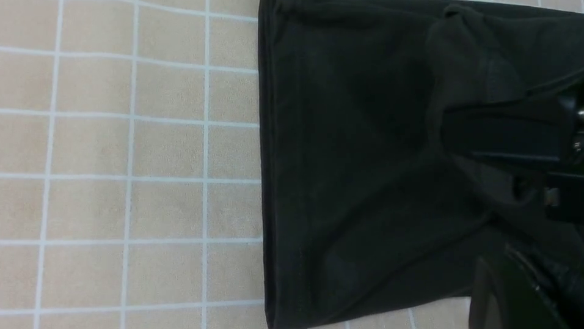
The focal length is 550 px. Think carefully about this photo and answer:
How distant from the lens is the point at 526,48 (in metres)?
0.444

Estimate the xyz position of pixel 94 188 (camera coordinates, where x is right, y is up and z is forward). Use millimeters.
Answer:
(-123, -15, 351)

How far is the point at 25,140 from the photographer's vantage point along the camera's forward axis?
1.137ft

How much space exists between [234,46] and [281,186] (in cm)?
10.9

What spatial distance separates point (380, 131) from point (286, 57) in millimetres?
86

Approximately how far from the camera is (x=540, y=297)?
0.304 feet

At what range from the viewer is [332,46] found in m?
0.403

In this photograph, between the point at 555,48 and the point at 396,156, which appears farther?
the point at 555,48

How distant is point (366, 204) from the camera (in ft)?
1.223

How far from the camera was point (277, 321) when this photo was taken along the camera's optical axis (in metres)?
0.351

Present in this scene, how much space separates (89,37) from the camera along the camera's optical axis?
0.368 meters

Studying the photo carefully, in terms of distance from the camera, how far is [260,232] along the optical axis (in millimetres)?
376

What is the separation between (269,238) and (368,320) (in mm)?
91

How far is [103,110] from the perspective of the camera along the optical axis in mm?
362

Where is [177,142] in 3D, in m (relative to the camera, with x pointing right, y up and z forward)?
(-0.077, 0.015, 0.372)

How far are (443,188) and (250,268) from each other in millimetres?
149

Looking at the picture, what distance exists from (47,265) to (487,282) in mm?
297

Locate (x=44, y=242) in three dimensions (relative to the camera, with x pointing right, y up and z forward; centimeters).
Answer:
(-14.8, -4.7, 33.8)

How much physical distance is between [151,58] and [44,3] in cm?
7.5

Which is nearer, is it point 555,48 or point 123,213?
point 123,213

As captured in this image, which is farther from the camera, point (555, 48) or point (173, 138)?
point (555, 48)
